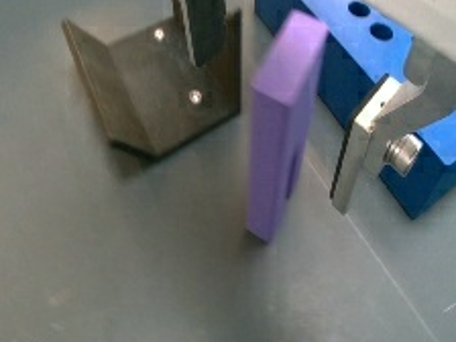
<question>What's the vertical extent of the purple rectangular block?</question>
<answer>10.0 cm</answer>
